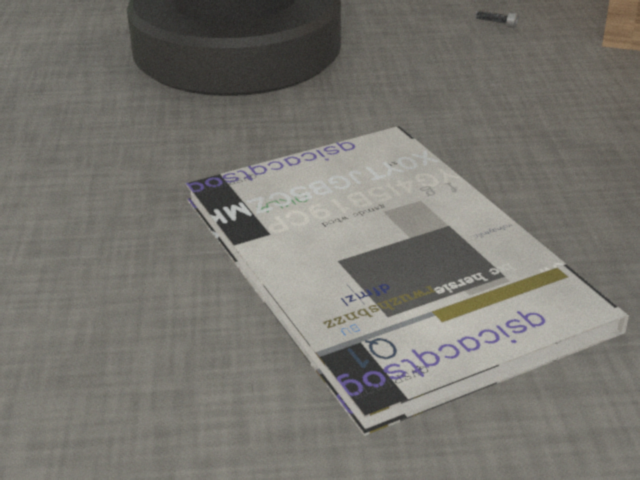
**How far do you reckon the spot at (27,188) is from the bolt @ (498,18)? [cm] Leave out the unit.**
32

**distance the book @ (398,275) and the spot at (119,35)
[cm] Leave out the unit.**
31

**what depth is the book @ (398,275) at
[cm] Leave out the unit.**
41

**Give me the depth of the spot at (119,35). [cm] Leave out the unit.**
64

